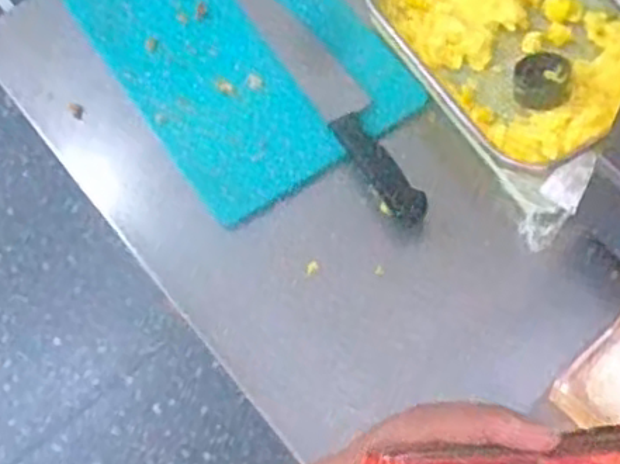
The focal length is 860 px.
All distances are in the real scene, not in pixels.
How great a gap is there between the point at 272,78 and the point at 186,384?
88.3cm

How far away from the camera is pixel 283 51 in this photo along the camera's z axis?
35.22 inches

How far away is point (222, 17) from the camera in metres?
0.921

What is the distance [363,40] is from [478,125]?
151 mm

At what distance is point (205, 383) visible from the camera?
5.341ft

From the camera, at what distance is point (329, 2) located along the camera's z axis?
0.905 metres

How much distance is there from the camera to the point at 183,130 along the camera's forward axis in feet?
2.852

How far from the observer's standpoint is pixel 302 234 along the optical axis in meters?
0.817

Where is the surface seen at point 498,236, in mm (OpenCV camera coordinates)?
(178, 5, 811)

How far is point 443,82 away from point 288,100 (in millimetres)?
157

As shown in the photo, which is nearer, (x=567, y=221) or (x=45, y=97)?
(x=567, y=221)

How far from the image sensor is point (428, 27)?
0.887 meters

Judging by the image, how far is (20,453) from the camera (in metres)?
1.592

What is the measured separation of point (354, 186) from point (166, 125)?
0.669ft

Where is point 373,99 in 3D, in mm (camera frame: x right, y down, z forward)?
(63, -132, 858)

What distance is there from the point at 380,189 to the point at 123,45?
322 mm

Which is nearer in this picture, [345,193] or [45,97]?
[345,193]

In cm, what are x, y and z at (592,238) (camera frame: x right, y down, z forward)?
(25.6, 0.6, 77.7)

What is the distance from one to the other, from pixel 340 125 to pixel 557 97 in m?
0.215

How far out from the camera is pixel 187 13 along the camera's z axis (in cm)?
92.6
